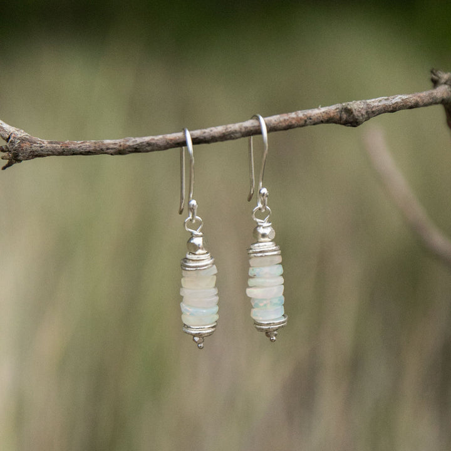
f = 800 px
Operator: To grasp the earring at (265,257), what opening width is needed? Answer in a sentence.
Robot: The width across the earring at (265,257) works out to 0.2 in.
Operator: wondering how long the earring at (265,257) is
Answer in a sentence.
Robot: Along its longest axis, the earring at (265,257) measures 1.5 in.
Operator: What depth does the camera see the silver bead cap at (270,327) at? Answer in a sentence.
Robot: Judging by eye, the silver bead cap at (270,327) is 5.3 in from the camera.
